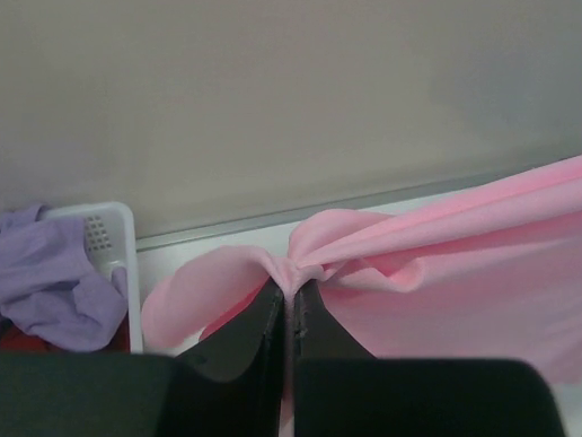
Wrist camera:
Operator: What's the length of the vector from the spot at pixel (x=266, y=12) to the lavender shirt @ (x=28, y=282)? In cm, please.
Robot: ~45.6 centimetres
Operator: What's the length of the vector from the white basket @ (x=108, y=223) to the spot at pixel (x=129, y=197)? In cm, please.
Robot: ~5.1 centimetres
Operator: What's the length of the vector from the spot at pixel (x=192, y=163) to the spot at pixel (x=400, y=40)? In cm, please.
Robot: ~34.6 centimetres
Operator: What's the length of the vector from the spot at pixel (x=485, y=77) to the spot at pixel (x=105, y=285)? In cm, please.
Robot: ~64.3 centimetres
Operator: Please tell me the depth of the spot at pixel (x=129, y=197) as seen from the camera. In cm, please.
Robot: ~69.3 centimetres
